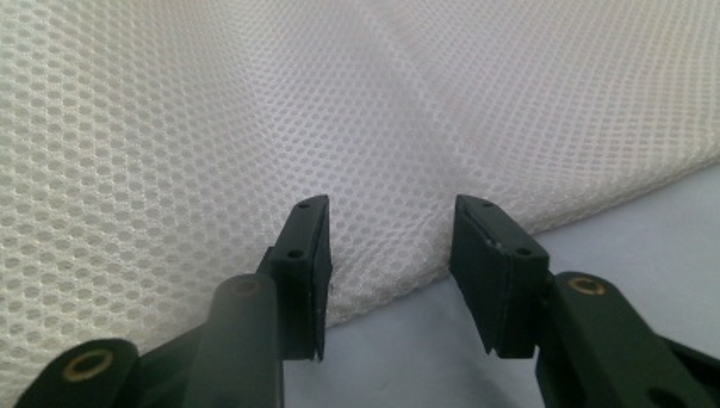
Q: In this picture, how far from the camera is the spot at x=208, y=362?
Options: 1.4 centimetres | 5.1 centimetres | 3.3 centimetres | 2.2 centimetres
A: 5.1 centimetres
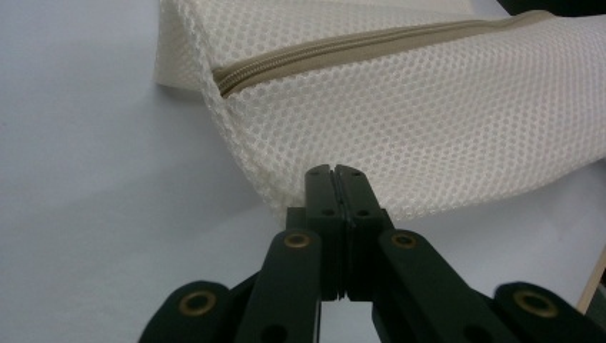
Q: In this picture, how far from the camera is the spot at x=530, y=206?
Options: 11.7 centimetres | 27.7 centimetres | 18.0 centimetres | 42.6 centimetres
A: 27.7 centimetres
